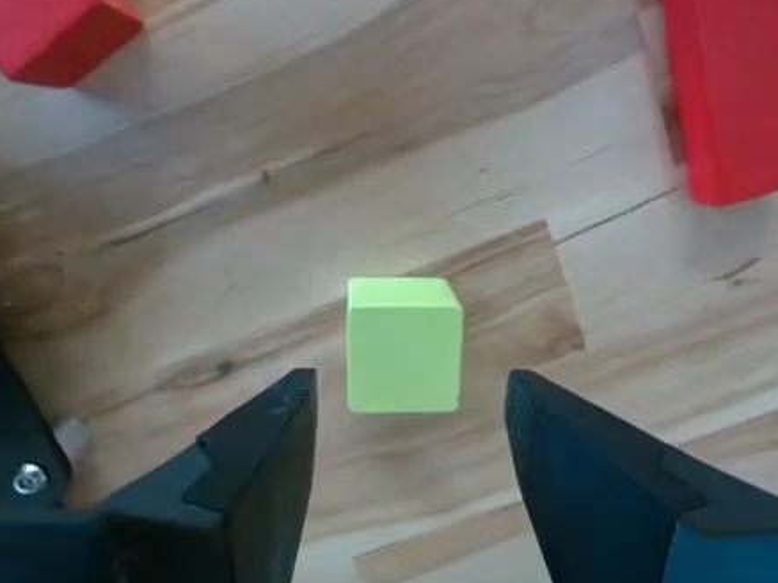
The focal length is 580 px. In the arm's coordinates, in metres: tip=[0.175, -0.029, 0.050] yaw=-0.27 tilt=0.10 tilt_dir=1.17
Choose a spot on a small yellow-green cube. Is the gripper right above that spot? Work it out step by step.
Small yellow-green cube: at (404, 343)
Where the gripper would land: (412, 352)
Gap right in the picture: about -0.003 m
Gap up in the picture: about 0.002 m
Picture right, in the arm's axes = (cos(yaw), sin(yaw)) = (cos(-0.27), sin(-0.27)) = (0.964, -0.267)
Picture up, in the arm's axes = (-sin(yaw), cos(yaw)) = (0.267, 0.964)
Move = gap right * picture right + gap up * picture up = -0.003 * (0.964, -0.267) + 0.002 * (0.267, 0.964) = (-0.002, 0.003) m
New position = tip + move = (0.175, -0.029) + (-0.002, 0.003) = (0.173, -0.026) m
Distance to move = sqrt((-0.002)^2 + 0.003^2) = 0.004 m
Lined up (within 0.02 m)? 0.004 < 0.02, so yes
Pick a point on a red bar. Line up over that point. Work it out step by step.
Red bar: at (730, 84)
Where the gripper would land: (412, 352)
Gap right in the picture: about 0.083 m
Gap up in the picture: about 0.062 m
Picture right, in the arm's axes = (cos(yaw), sin(yaw)) = (cos(-0.27), sin(-0.27)) = (0.964, -0.267)
Picture up, in the arm's axes = (-sin(yaw), cos(yaw)) = (0.267, 0.964)
Move = gap right * picture right + gap up * picture up = 0.083 * (0.964, -0.267) + 0.062 * (0.267, 0.964) = (0.097, 0.038) m
New position = tip + move = (0.175, -0.029) + (0.097, 0.038) = (0.272, 0.009) m
Distance to move = sqrt(0.097^2 + 0.038^2) = 0.104 m
Lined up to begin with (within 0.02 m)? 0.104 >= 0.02, so no
